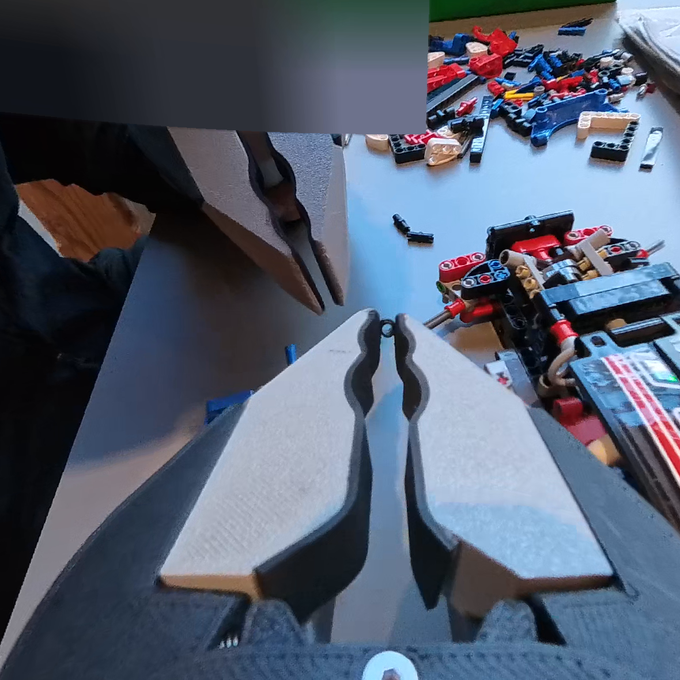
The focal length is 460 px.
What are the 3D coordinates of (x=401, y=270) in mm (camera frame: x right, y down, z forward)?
(37, -39, 267)

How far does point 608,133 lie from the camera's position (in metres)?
0.318

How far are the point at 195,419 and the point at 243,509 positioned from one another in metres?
0.162

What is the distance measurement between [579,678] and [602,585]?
0.017 m

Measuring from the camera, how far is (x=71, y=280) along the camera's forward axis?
0.328 metres

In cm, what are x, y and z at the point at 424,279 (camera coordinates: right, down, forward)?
(4.9, -3.3, 25.9)

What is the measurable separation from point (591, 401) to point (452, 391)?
0.050 metres

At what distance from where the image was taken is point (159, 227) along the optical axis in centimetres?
34.1

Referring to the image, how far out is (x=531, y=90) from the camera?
14.40 inches

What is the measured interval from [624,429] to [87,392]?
11.34 inches

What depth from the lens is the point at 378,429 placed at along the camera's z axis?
203mm

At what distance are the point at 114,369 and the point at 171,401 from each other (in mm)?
44

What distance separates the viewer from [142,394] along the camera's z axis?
0.245 metres

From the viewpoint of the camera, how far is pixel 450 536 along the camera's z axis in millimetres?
67

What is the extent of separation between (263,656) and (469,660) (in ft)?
0.075

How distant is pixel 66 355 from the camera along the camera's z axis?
29.1cm

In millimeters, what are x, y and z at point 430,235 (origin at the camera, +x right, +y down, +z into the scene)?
(56, -61, 275)

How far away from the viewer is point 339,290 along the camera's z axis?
7.39 inches
